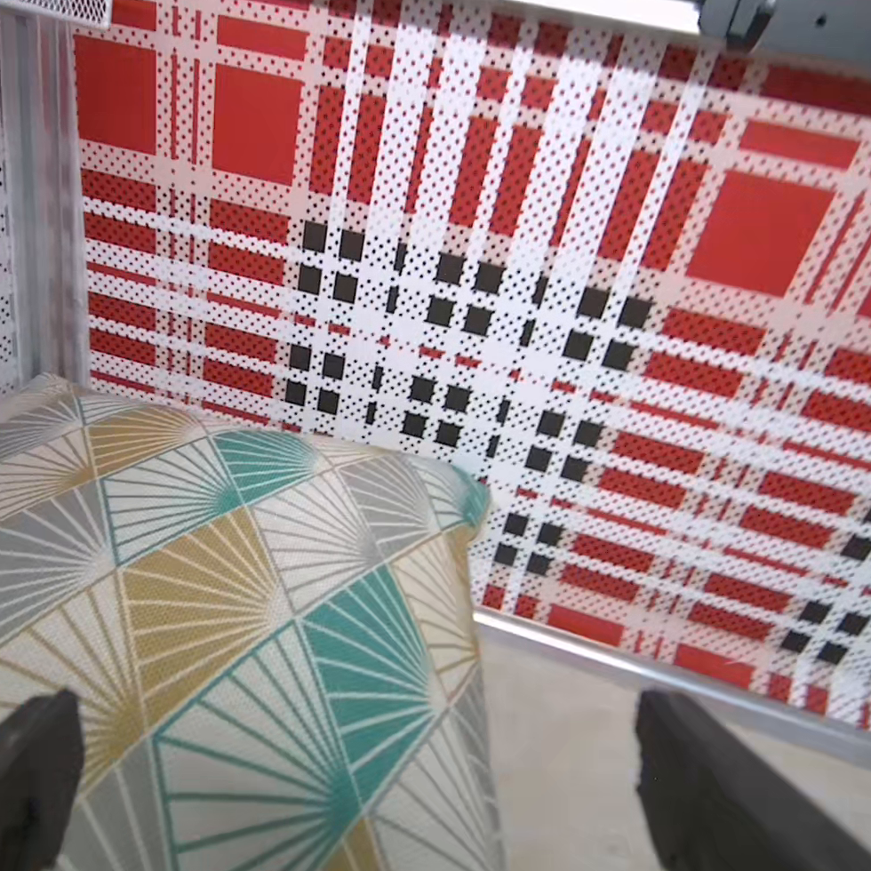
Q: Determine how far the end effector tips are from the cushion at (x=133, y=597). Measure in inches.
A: roughly 7.4 inches
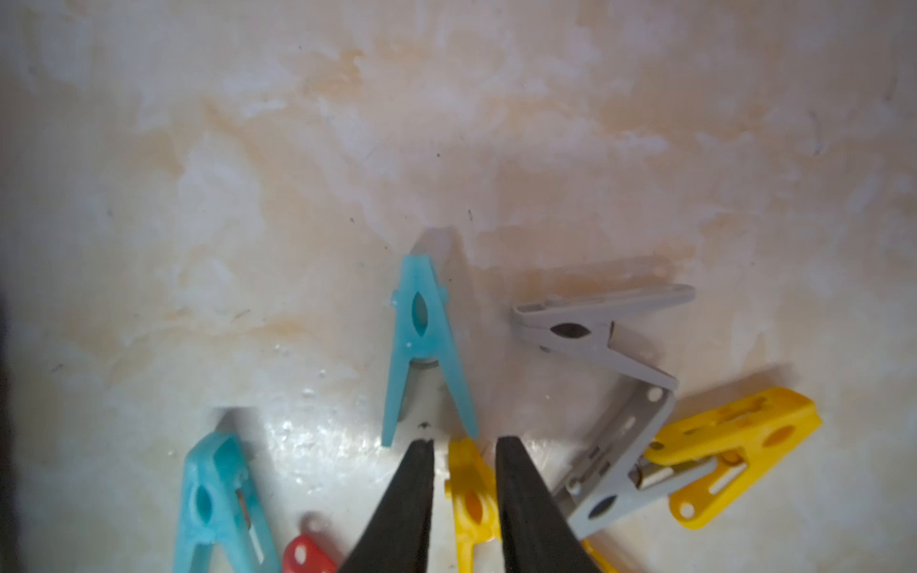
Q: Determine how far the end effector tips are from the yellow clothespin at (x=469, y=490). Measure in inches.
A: roughly 0.5 inches
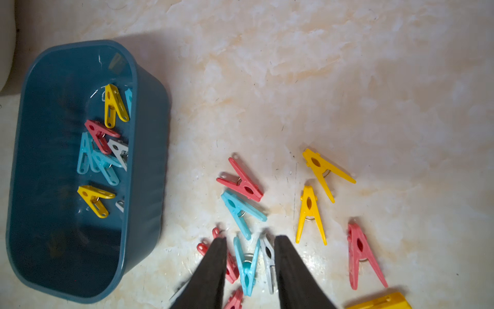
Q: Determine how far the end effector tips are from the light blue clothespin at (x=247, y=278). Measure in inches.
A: roughly 4.9 inches
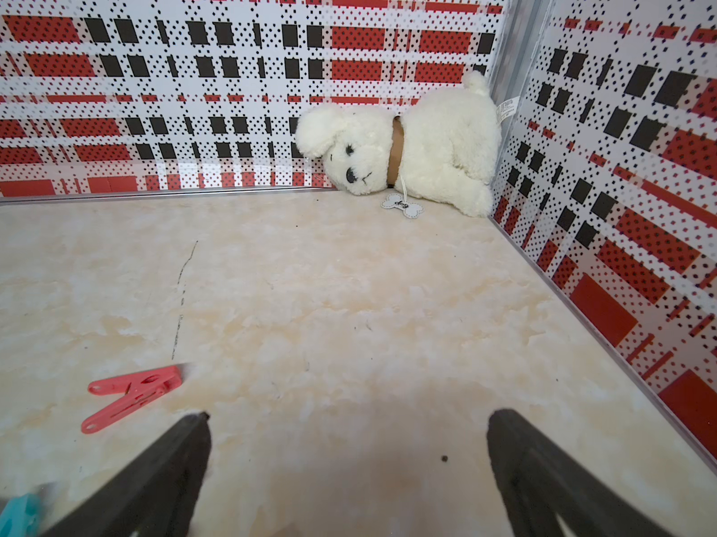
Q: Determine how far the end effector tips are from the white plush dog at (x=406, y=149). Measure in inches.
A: roughly 14.7 inches
